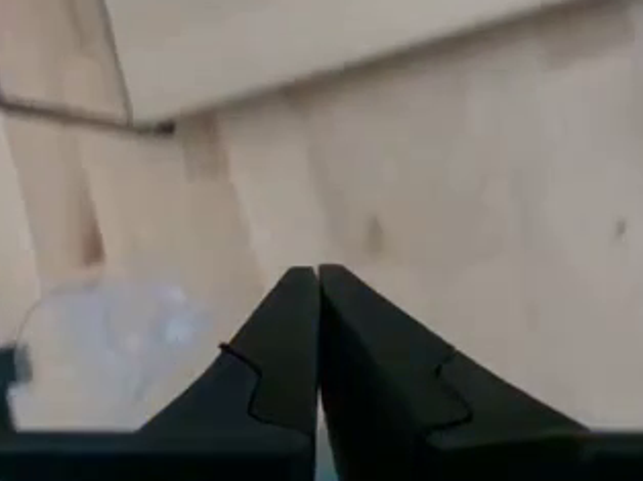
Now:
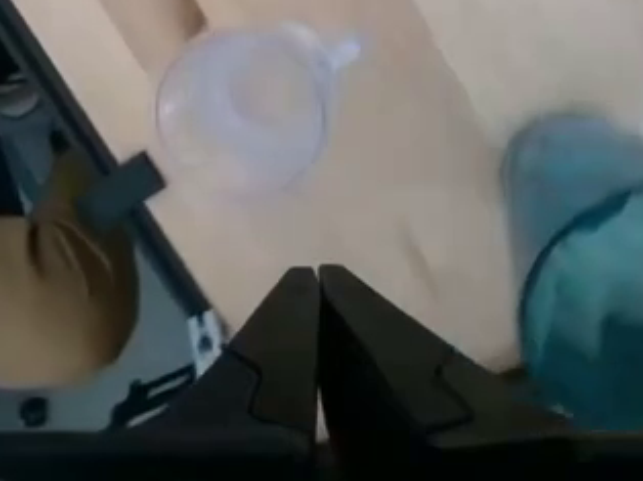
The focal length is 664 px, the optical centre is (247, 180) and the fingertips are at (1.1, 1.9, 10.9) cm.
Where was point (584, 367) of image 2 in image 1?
out of view
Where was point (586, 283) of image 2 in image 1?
out of view
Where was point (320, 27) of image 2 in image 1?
[188, 293]
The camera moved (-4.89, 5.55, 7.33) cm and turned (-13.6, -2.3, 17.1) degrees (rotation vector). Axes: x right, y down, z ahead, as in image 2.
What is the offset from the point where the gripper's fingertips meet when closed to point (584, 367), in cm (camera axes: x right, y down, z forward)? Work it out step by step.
Same point in image 1: out of view, so can't triangulate
Depth ~ 20.6 cm
Right of the camera = (x - centre x) * depth / focal length = (584 - 247) * 20.6 / 664 = 10.5 cm
Down from the camera = (y - centre y) * depth / focal length = (367 - 180) * 20.6 / 664 = 5.8 cm
Offset = (right, down, depth) - fingertips = (10.5, 5.8, 20.6) - (1.1, 1.9, 10.9) = (9.4, 3.9, 9.7) cm
Would closing now pinch that exact spot? no
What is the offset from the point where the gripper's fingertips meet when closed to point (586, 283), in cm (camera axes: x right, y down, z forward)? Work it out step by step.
Same point in image 1: out of view, so can't triangulate
Depth ~ 19.7 cm
Right of the camera = (x - centre x) * depth / focal length = (586 - 247) * 19.7 / 664 = 10.1 cm
Down from the camera = (y - centre y) * depth / focal length = (283 - 180) * 19.7 / 664 = 3.1 cm
Offset = (right, down, depth) - fingertips = (10.1, 3.1, 19.7) - (1.1, 1.9, 10.9) = (9.0, 1.2, 8.8) cm
Would closing now pinch that exact spot? no
